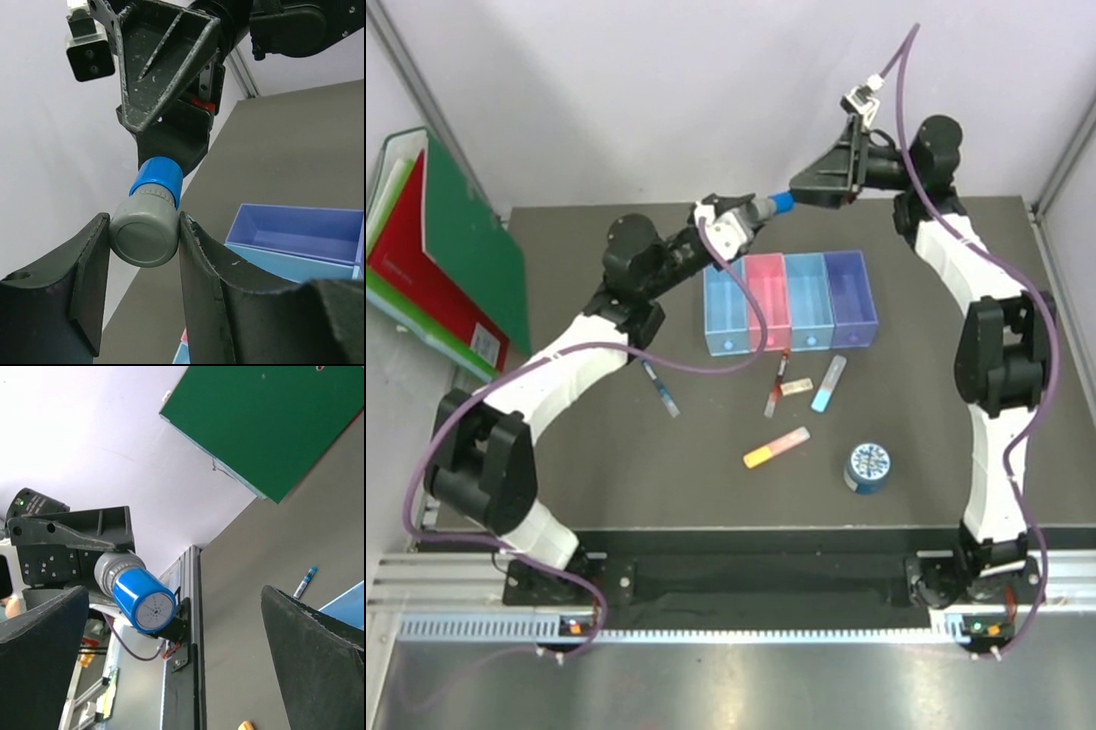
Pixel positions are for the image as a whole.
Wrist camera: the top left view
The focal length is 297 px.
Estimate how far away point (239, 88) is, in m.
0.805
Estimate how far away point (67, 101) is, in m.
0.494
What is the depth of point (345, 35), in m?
0.219
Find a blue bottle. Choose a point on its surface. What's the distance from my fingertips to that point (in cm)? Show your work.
Where the fingertips would meet: pixel (143, 220), depth ≈ 14.9 cm
Blue bottle: pixel (157, 182), depth ≈ 15.5 cm
Forward = object depth − fingertip depth = 15.5 − 14.9 = 0.6 cm
Right of the fingertips ≈ 0.7 cm
Down from the fingertips ≈ -1.9 cm
Distance = √(forward² + right² + down²) = √(0.6² + 0.7² + (-1.9)²) = 2.1 cm
